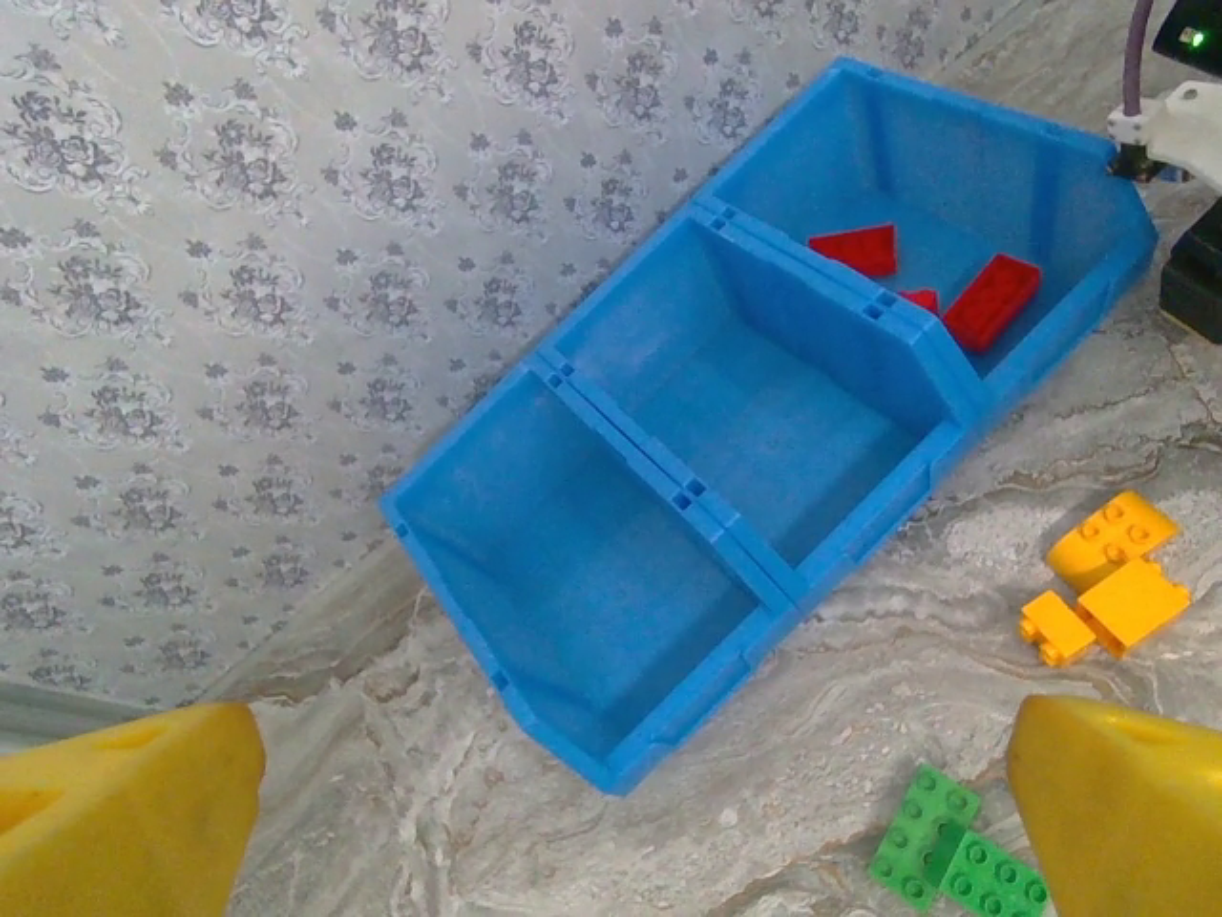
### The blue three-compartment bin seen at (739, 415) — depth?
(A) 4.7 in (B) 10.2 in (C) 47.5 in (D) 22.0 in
(D) 22.0 in

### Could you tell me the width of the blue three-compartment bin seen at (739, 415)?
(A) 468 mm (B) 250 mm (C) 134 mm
(B) 250 mm

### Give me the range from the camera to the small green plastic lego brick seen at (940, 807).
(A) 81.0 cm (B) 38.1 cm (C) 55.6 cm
(B) 38.1 cm

